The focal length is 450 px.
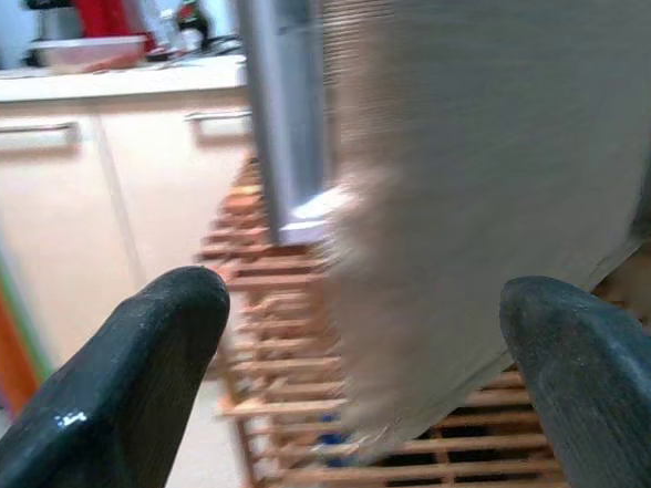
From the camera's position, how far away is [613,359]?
65mm

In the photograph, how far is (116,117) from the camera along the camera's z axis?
895 mm

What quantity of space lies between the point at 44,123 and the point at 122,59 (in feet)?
0.671

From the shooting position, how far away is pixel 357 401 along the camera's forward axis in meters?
0.219

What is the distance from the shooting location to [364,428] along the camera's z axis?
22.5 centimetres

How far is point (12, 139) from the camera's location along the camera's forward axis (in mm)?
905

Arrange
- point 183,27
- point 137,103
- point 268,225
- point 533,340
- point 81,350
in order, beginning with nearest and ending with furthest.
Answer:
point 81,350 < point 533,340 < point 268,225 < point 137,103 < point 183,27

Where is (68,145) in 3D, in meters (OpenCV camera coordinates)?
(-0.524, -0.201, 0.913)

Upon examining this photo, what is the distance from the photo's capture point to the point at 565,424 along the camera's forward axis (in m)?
0.078

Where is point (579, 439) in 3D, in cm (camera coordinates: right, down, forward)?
(4.2, 3.3, 7.3)

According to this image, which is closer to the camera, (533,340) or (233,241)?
(533,340)

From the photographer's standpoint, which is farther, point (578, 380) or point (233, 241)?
point (233, 241)

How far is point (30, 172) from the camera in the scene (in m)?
0.932

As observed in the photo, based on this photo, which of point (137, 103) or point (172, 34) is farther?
point (172, 34)

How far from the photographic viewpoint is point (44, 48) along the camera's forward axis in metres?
0.889

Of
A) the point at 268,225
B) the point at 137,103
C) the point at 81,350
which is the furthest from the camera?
the point at 137,103

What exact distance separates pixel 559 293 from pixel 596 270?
0.294 metres

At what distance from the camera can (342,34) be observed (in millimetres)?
162

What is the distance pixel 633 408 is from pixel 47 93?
1.038 m

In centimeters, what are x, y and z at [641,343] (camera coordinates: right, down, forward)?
(4.7, 1.5, 6.6)

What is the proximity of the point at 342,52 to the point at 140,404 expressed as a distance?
5.52 inches

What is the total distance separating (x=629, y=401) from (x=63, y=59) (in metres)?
1.060

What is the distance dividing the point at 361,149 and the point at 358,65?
32mm
